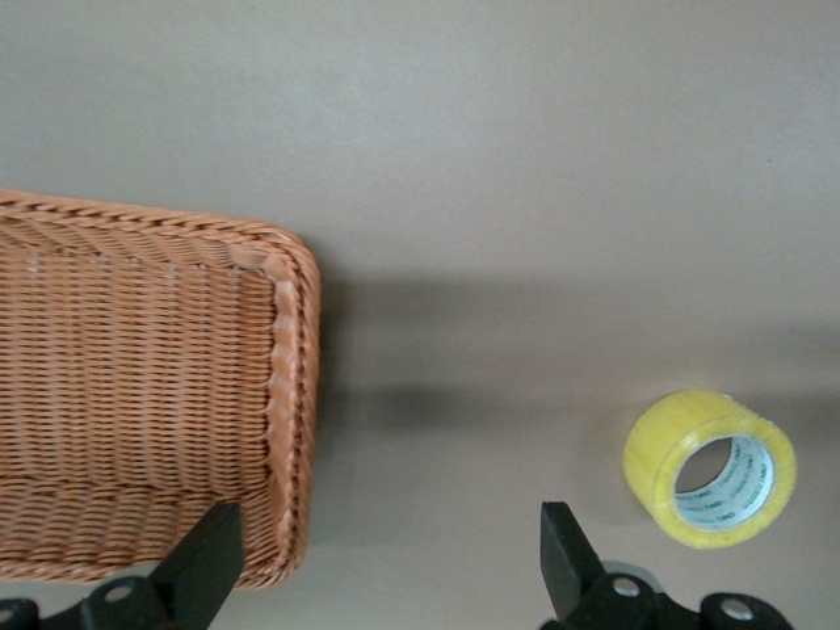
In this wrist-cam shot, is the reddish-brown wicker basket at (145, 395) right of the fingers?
No.
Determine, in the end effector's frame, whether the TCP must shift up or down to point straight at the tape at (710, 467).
Move the gripper down.
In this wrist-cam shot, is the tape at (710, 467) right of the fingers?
Yes.
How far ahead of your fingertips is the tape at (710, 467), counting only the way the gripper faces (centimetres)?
Something like 24.6 cm.
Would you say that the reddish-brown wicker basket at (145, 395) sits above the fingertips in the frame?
Yes.
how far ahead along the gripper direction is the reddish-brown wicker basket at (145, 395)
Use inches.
The reddish-brown wicker basket at (145, 395): 7.4 in.
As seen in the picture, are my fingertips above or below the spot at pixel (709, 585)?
In the picture, the fingertips are above the spot at pixel (709, 585).
